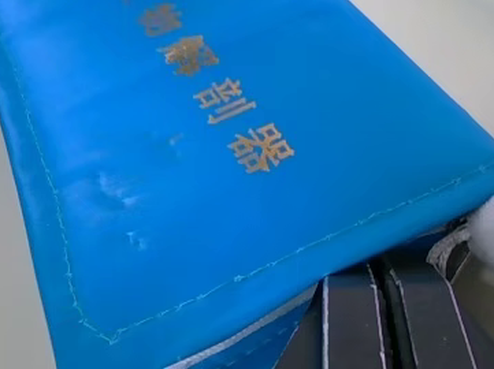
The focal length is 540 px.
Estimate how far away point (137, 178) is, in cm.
10.4
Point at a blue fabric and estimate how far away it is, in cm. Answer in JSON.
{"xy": [177, 226], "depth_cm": 9.6}
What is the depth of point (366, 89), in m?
0.11
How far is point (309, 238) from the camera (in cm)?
8.9
